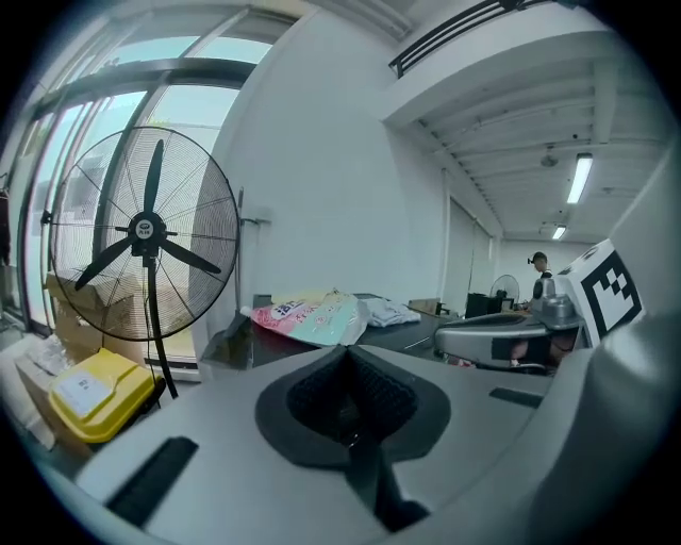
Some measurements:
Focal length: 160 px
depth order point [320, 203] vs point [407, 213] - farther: point [407, 213]
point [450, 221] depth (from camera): 2.11 m
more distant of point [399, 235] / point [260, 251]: point [399, 235]
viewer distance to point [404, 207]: 1.33 m
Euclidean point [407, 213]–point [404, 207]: 0.06 m
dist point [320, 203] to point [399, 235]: 0.74 m
